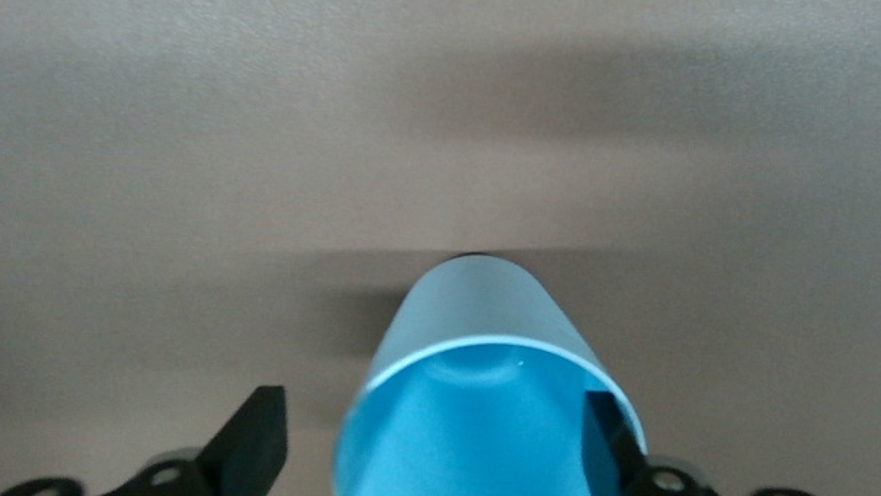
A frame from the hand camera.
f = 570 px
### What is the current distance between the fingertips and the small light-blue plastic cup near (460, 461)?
Close to 0.031 m.

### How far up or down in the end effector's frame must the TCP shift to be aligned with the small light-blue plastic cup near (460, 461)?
It's 0.022 m down.

